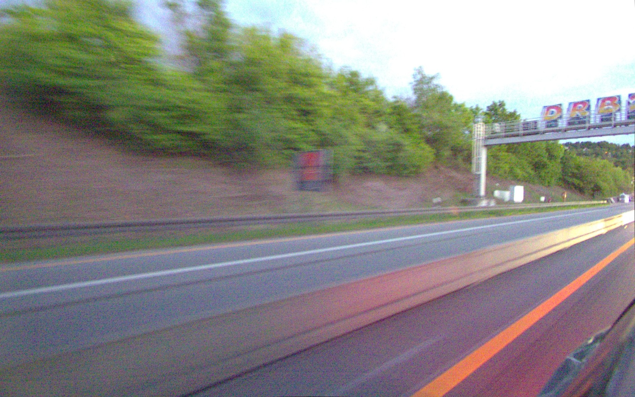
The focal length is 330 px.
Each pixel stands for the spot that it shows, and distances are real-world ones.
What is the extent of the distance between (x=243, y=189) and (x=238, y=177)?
3.66 ft

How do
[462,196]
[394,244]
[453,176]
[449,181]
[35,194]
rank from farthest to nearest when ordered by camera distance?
[453,176]
[449,181]
[462,196]
[35,194]
[394,244]

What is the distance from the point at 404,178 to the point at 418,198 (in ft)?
9.97

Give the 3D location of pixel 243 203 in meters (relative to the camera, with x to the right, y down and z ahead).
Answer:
(-3.42, 0.41, 16.08)

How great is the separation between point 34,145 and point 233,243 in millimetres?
10584

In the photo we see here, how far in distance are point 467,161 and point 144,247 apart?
4284 centimetres

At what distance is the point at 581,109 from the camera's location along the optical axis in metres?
26.4

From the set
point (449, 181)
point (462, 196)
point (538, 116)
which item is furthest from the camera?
point (449, 181)

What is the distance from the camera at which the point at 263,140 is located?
18.2 meters

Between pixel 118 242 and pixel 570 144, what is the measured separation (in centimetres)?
8316

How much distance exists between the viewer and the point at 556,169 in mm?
59597

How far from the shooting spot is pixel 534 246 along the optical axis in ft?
24.5

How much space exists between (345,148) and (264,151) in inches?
221

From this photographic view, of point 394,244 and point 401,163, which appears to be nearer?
point 394,244

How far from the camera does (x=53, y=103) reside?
1628cm

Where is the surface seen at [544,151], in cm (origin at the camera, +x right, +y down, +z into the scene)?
(4325, -791, 6152)

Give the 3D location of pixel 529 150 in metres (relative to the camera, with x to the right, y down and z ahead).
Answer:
(37.14, -7.29, 56.23)

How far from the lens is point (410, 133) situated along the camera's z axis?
1341 inches

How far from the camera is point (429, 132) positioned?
119 feet

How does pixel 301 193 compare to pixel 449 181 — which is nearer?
pixel 301 193

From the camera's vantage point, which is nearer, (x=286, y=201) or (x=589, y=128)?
(x=286, y=201)

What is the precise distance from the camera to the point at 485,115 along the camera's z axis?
51082mm

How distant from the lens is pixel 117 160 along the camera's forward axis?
1526cm
